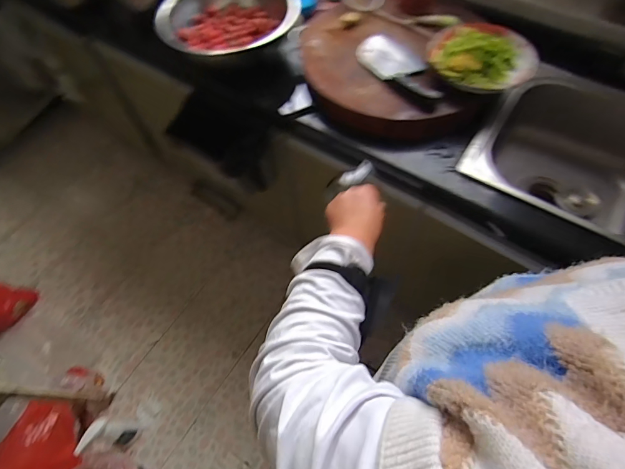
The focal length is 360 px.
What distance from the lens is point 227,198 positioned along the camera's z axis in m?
1.45

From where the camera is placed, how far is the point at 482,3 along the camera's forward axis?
86.6 cm

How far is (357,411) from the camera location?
0.21 meters

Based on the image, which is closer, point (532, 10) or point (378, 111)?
point (378, 111)

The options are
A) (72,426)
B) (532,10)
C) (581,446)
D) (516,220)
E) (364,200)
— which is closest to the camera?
(581,446)

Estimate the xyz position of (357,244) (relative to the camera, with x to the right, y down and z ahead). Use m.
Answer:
(0.051, 0.012, 0.414)

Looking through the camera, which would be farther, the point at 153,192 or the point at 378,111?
the point at 153,192

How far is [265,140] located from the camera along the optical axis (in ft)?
3.03

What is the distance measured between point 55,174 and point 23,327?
65.5cm

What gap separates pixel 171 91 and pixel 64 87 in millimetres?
926

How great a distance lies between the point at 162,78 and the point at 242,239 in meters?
0.67

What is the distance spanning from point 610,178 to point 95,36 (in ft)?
4.47

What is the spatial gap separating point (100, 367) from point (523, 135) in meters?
1.44

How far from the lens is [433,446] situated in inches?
6.10

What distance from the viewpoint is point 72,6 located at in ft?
3.01

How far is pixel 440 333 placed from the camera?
26.4cm

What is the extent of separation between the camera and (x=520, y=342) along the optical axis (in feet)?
0.67

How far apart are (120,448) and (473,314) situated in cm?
125.6

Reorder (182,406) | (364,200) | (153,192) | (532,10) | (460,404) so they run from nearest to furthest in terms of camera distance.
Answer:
(460,404), (364,200), (532,10), (182,406), (153,192)

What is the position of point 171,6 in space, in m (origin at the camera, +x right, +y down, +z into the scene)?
(-0.293, -0.475, 0.759)

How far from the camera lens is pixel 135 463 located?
111.5 cm

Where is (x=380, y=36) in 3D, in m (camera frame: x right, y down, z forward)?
(0.154, -0.450, 0.827)

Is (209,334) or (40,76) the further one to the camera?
(40,76)
